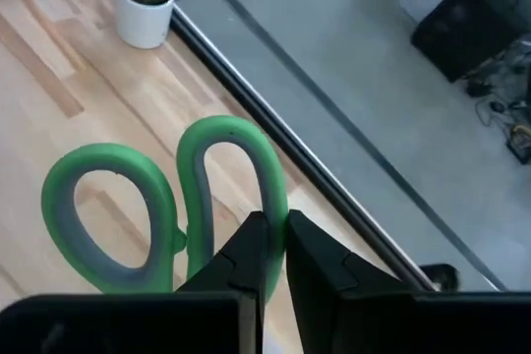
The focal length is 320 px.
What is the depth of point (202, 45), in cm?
49.0
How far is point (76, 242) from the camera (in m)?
0.102
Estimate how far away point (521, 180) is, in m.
2.277
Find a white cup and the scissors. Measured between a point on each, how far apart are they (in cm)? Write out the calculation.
White cup: at (142, 19), depth: about 41.9 cm
Scissors: at (118, 279), depth: about 10.5 cm
Difference in the image plane: about 25.8 cm
Depth difference = 41.9 - 10.5 = 31.4 cm
Distance = sqrt(difference in the image plane^2 + depth difference^2) = sqrt(25.8^2 + 31.4^2) = 40.6 cm
